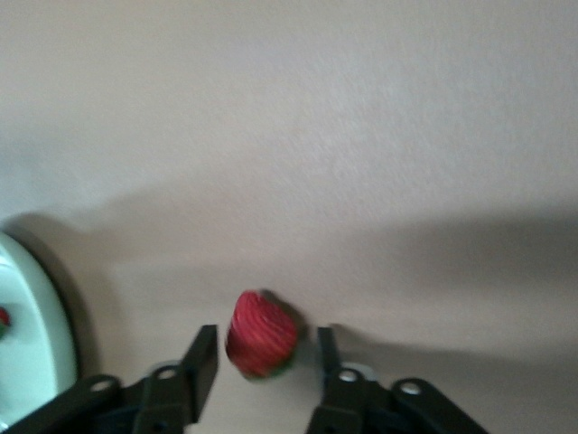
1. what's the side-to-side gap from the fingers to the pale mint-green plate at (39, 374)
[mm] Format: JSON Use signs: + is right.
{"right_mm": -171}
2. Gripper frame: the strawberry at (262, 338)'s up/down offset from the tool axis, in mm? Format: JSON Positive means up.
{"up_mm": 11}
3. How far does the strawberry at (262, 338) lie from the point of view of this shot, in mm? Format: JSON
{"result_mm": 148}
4. How far does the hand have to reach forward to get level with the pale mint-green plate, in mm? Format: JSON
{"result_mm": 82}
